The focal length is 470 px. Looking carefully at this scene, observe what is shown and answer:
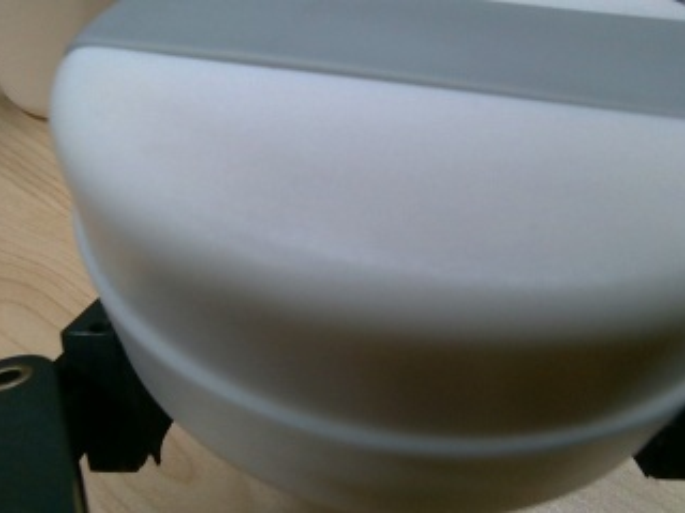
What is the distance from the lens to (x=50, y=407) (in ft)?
0.20

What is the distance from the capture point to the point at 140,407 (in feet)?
0.26

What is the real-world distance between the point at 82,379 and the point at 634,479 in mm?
146

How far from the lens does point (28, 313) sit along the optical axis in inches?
6.53

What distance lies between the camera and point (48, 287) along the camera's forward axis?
6.84 inches

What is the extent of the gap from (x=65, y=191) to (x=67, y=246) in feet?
0.12

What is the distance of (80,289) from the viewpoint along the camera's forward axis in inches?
6.84

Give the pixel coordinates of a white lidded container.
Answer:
[420, 268]

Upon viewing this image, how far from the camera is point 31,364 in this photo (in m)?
0.07

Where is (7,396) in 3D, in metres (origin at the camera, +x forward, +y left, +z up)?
(0.063, 0.046, -0.019)

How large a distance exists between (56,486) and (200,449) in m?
0.09

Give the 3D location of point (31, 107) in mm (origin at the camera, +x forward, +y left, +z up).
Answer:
(241, 164, 78)

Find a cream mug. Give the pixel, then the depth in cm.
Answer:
(13,54), 21.9 cm

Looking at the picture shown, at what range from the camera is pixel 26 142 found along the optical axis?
0.769 feet

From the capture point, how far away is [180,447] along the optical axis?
136mm
